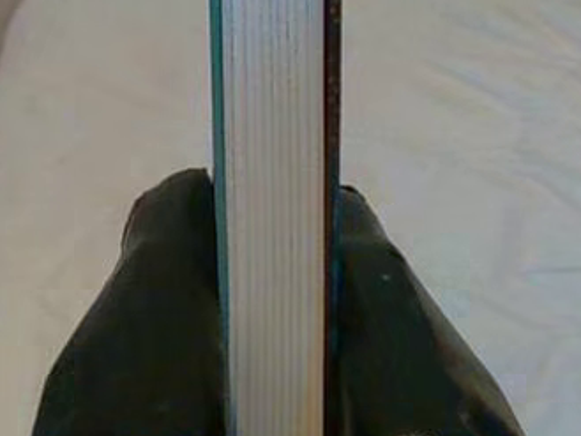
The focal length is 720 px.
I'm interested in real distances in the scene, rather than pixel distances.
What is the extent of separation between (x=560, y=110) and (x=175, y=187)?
413mm

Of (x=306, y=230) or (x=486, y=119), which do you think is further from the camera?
(x=486, y=119)

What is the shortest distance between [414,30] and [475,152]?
0.514ft

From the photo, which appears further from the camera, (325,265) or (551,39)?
(551,39)

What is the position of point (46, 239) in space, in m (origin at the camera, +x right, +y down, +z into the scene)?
(-0.151, 0.014, 0.430)

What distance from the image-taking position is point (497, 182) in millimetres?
413

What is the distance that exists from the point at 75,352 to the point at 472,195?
14.31 inches

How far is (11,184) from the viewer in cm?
47.9

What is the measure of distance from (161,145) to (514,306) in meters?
0.253

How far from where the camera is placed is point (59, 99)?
1.826 feet

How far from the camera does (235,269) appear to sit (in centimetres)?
6.6

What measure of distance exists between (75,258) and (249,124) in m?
0.369

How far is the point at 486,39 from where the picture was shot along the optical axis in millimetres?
526

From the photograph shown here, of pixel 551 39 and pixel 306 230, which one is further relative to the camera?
pixel 551 39

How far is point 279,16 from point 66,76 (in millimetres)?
563

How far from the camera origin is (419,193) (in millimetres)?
413

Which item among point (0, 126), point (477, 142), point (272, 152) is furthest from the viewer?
point (0, 126)

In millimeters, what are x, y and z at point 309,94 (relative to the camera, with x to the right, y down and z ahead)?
(2, -11, 66)

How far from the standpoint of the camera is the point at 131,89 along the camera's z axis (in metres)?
0.556

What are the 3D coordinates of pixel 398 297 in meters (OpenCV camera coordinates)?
(0.010, 0.007, 0.070)

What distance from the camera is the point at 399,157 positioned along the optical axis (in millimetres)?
440

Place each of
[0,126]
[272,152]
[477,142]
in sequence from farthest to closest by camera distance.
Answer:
[0,126]
[477,142]
[272,152]

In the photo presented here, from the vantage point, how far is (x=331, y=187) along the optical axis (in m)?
0.067
